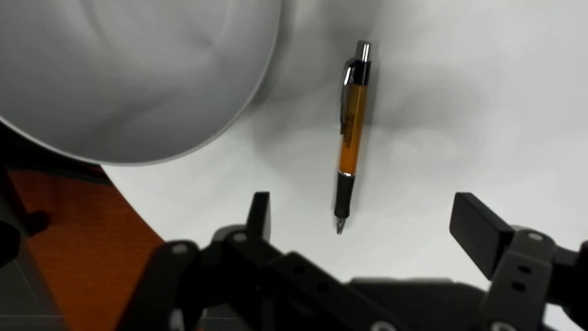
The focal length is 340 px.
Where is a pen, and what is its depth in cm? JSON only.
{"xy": [356, 74], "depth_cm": 20.7}
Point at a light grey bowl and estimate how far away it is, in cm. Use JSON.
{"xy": [131, 74], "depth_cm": 20.8}
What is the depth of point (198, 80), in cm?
20.4
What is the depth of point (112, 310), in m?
1.309
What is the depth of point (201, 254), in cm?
11.2
